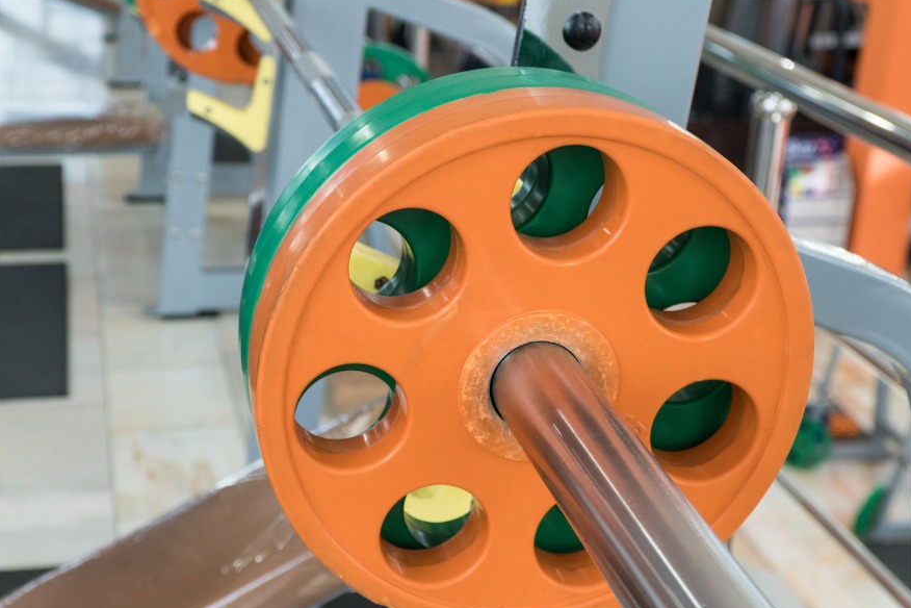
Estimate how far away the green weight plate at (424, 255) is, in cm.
63.0
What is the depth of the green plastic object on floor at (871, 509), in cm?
464.8
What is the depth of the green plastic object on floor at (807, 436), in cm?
554.3
